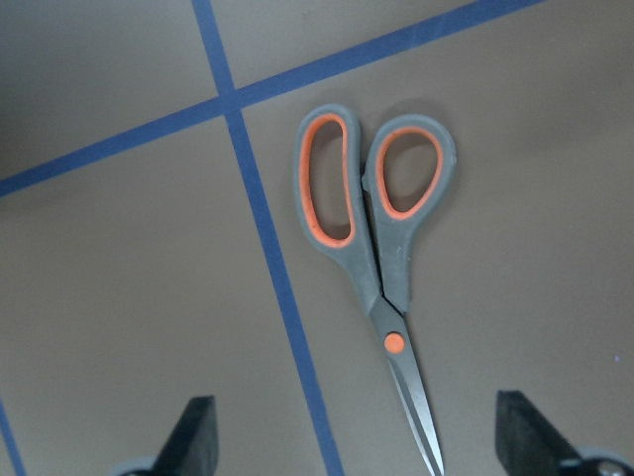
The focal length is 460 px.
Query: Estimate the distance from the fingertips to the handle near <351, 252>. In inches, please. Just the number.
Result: 3.2
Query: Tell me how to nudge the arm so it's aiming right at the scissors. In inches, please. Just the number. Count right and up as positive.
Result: +0.7, +1.5
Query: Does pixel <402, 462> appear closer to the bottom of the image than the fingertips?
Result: yes
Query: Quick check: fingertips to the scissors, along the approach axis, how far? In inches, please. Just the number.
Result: 2.9
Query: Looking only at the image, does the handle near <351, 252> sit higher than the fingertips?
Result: yes
